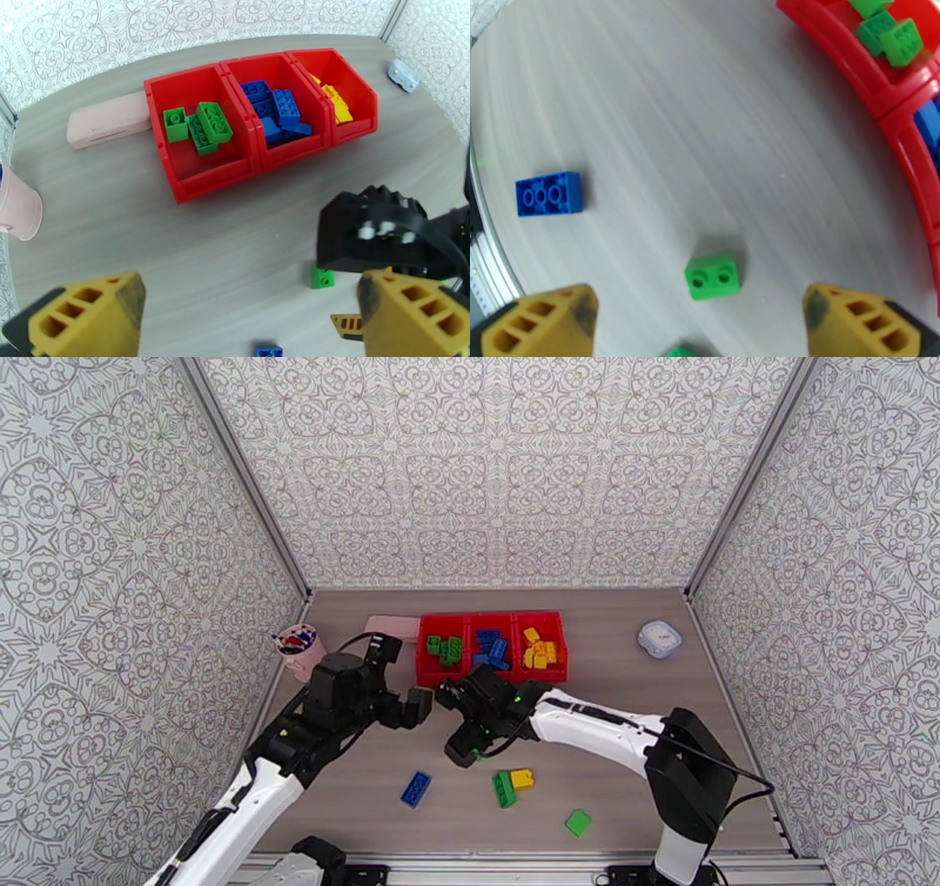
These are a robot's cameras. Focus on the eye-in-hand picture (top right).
Is the small green brick at <712, 275> positioned less than 89 mm from the arm's fingertips?
Answer: yes
